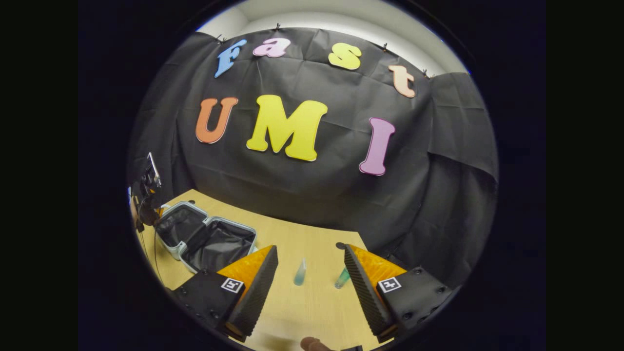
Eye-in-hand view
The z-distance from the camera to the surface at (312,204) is 762 mm.
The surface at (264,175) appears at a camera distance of 717 mm.
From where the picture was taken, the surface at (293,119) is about 669 mm away.
